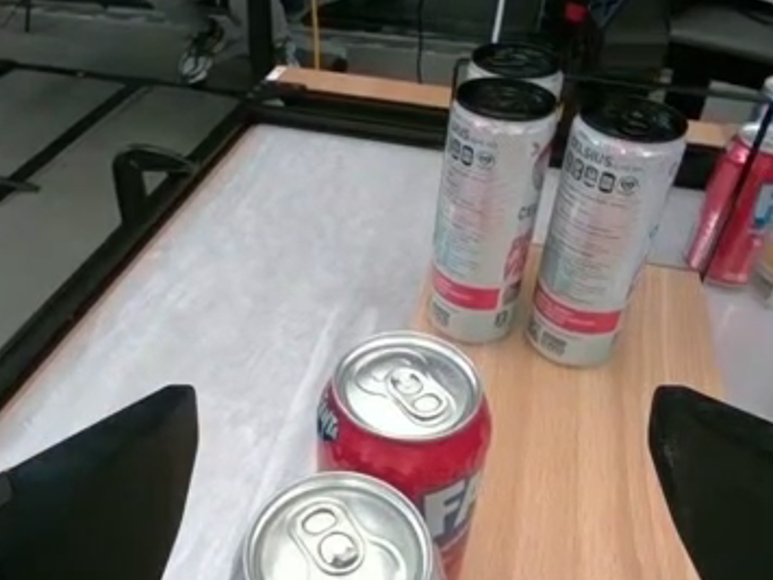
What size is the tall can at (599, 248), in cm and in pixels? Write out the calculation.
True size ≈ 15.8 cm
Opposite edges: (571, 364), (637, 98)
Size in pixels = √((637 - 571)² + (364 - 98)²) = 274 px
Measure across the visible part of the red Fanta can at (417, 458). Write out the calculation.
True size ≈ 5.9 cm
Opposite edges: (319, 436), (480, 473)
Size in pixels = √((480 - 319)² + (473 - 436)²) = 165 px
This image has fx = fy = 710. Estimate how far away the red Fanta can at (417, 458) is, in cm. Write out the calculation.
Depth = focal length × true size / size in pixels = 710 × 5.9 / 165 = 25.4 cm
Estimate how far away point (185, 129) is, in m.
2.726
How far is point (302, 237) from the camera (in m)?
0.622
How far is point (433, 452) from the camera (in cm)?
23.7
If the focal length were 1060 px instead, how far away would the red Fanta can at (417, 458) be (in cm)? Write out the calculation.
Depth = focal length × true size / size in pixels = 1060 × 5.9 / 165 = 37.9 cm
